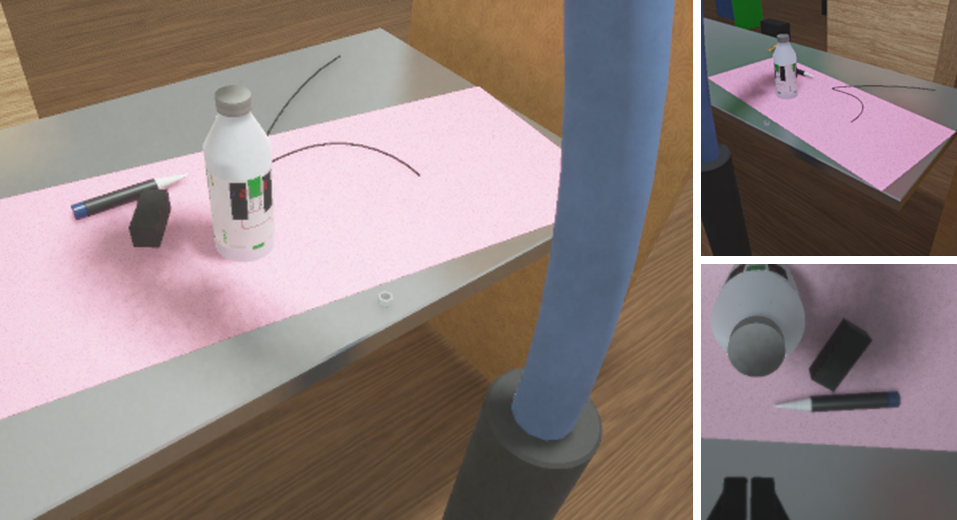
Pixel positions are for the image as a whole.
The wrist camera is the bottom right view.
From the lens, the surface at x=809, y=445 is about 42.7 cm away.
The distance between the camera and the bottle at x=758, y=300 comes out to 21.0 cm.
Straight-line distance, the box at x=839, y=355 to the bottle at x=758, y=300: 15.1 cm.
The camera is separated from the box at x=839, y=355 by 35.2 cm.
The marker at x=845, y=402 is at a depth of 38.9 cm.
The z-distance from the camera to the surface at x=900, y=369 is 39.9 cm.
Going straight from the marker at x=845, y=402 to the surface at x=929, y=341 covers 9.9 cm.
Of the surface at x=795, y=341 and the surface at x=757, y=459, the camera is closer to the surface at x=795, y=341.
